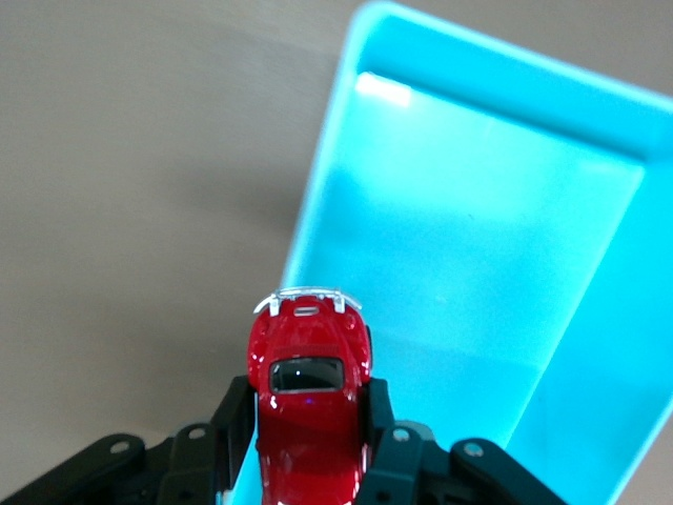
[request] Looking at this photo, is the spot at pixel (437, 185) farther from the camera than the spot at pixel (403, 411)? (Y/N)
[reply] N
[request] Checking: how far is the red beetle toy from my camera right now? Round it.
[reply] about 12 cm
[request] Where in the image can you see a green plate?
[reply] I'd need a view that shows the green plate, and this one doesn't.
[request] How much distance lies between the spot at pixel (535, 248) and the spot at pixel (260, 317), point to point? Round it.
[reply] about 23 cm
